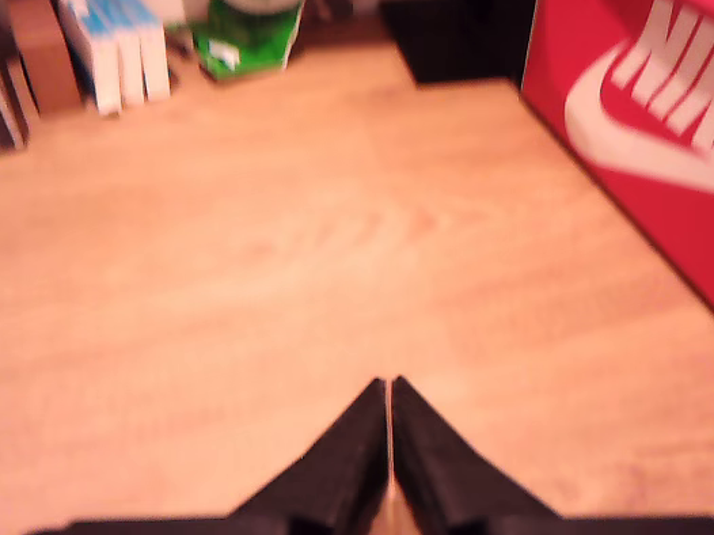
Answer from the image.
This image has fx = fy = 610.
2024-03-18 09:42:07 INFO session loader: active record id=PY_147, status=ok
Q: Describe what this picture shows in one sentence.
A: A dark two-fingered gripper points over a mostly bare wooden table, with a red Nike box on the right and some blurry items, including a green one, along the far edge.
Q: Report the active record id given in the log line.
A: The active record id is PY_147.
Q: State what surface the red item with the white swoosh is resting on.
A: It is resting on a light wooden tabletop.
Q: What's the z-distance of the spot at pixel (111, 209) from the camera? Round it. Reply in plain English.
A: Its depth is about 34 cm.
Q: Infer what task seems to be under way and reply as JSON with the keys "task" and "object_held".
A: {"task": "unclear; the gripper is over a mostly clear table", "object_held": null}
